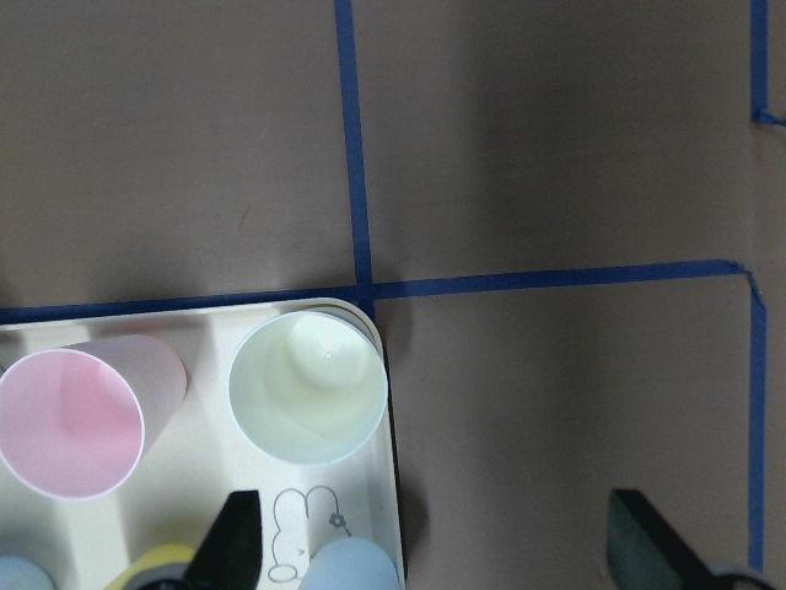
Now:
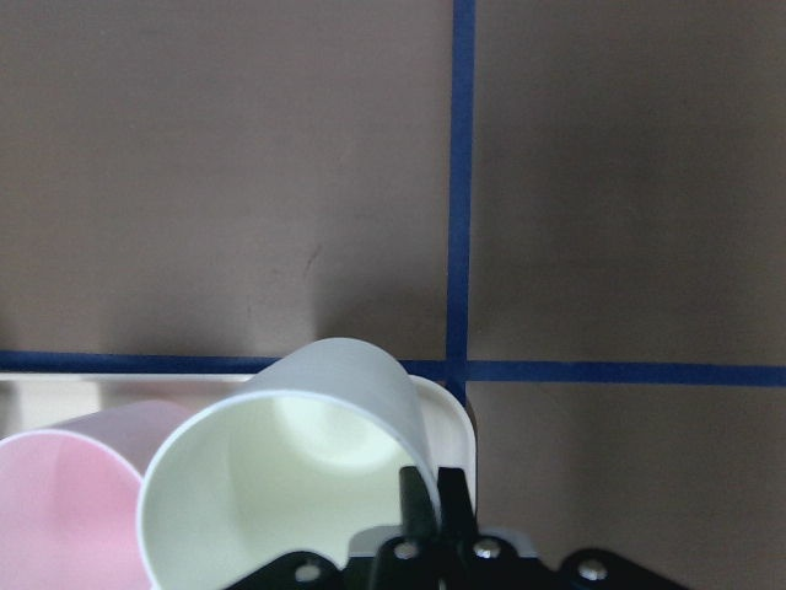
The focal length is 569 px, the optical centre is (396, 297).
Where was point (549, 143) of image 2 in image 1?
[419, 110]
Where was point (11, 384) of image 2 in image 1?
[18, 332]
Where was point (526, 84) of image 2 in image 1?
[396, 65]
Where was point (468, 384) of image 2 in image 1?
[375, 302]
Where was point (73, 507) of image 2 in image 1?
[76, 416]
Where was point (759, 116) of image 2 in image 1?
[576, 76]
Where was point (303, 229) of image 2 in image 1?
[236, 192]
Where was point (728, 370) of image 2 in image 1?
[572, 274]
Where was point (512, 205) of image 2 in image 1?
[395, 161]
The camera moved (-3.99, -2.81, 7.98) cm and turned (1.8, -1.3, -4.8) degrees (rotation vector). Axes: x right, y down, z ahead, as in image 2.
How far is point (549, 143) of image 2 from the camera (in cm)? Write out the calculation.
In image 1: (419, 110)
Lens distortion: small
With the camera's turn undone = (419, 110) rotated by (-1.8, 1.3, 4.8) degrees = (446, 132)
Parallax in x = 446 - 549 = -103 px
Pixels from centre = 446 - 396 = 50 px
Depth = (focal length * move right - pixels from centre * move ahead) / parallax = (569 * (-3.99) - 50 * 7.98) / (-103) = (-2270.31 - 399) / (-103) = -2669.31 / (-103) = 25.9 cm
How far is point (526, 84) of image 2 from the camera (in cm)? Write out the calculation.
In image 1: (396, 65)
Lens distortion: small
With the camera's turn undone = (396, 65) rotated by (-1.8, 1.3, 4.8) degrees = (427, 87)
Parallax in x = 427 - 526 = -99 px
Pixels from centre = 427 - 396 = 31 px
Depth = (focal length * move right - pixels from centre * move ahead) / parallax = (569 * (-3.99) - 31 * 7.98) / (-99) = (-2270.31 - 247.38) / (-99) = -2517.69 / (-99) = 25.4 cm
